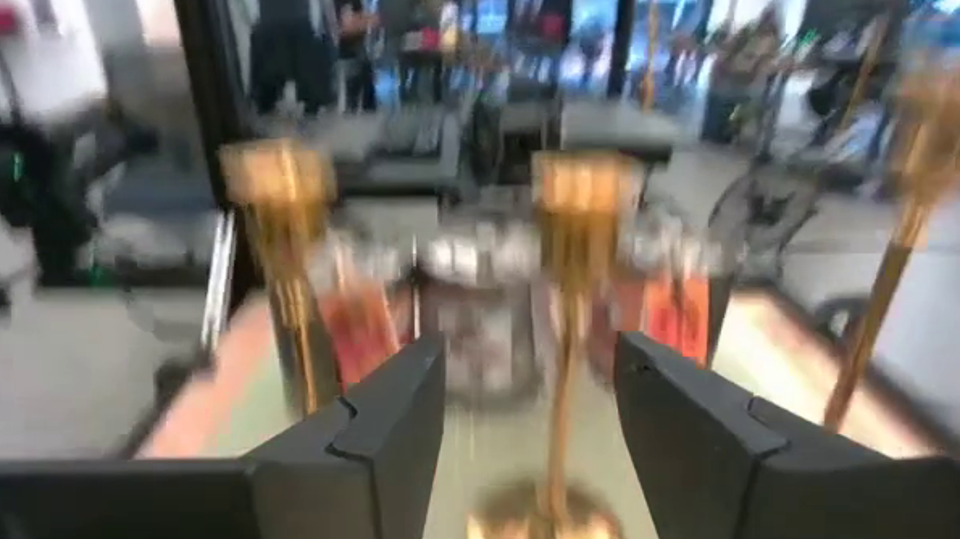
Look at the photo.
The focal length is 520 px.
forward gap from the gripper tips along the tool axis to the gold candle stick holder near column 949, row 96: 0.050 meters
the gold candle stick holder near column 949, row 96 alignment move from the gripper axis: right 0.114 meters and up 0.048 meters
